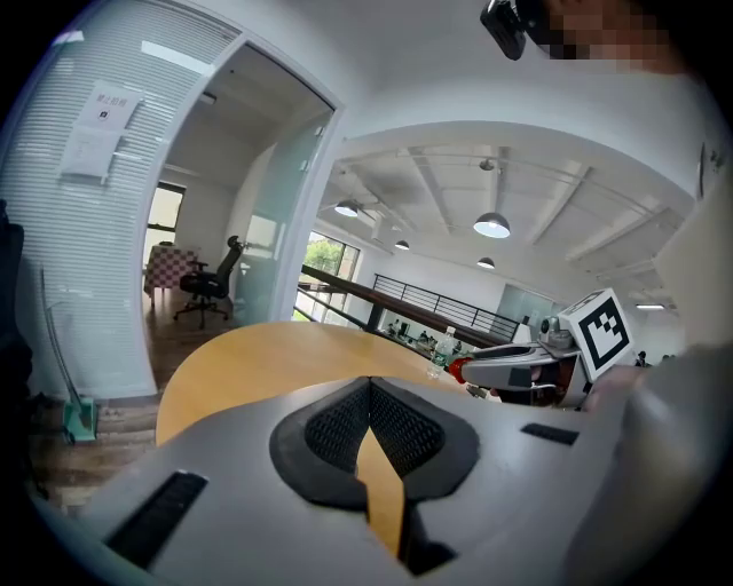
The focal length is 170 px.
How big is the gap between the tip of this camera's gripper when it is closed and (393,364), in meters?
0.631

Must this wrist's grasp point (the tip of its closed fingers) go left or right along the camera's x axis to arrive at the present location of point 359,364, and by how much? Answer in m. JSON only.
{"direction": "left", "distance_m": 0.042}

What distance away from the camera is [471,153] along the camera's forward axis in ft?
7.057

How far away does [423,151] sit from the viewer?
8.282ft

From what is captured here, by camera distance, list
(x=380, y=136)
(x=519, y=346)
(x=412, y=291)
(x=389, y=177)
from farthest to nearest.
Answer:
(x=412, y=291), (x=389, y=177), (x=380, y=136), (x=519, y=346)

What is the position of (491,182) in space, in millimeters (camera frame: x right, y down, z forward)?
(2335, -2092, 2532)

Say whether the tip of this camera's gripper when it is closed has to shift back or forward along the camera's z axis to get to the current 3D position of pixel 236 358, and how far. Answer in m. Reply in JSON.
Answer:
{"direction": "forward", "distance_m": 0.308}

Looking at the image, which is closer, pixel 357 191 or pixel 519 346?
pixel 519 346

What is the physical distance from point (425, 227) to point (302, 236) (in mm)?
5608

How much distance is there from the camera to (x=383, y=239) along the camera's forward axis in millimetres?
4428

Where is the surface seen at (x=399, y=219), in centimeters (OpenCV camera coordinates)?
(93.5, -224.6, 497.9)

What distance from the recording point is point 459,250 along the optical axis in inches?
216.41

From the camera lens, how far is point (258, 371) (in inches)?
16.14

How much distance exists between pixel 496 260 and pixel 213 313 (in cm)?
704.1

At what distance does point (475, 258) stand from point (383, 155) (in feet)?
14.354

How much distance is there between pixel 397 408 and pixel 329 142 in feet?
5.258

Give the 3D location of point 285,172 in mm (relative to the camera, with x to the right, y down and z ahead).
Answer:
(-709, -1040, 1229)

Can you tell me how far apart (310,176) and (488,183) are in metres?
3.635

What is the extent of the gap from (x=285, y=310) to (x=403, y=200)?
4.473 meters

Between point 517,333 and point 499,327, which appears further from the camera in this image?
point 499,327

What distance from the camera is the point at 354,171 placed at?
3.524 meters

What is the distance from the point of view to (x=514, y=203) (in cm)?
305.8

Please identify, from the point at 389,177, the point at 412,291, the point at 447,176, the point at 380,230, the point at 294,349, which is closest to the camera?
the point at 294,349

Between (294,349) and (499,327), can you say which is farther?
(499,327)

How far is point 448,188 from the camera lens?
3475 millimetres

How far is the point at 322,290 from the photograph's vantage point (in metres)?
5.757

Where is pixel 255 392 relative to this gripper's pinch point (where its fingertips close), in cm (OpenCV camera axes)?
(-27.8, 18.6, 23.0)
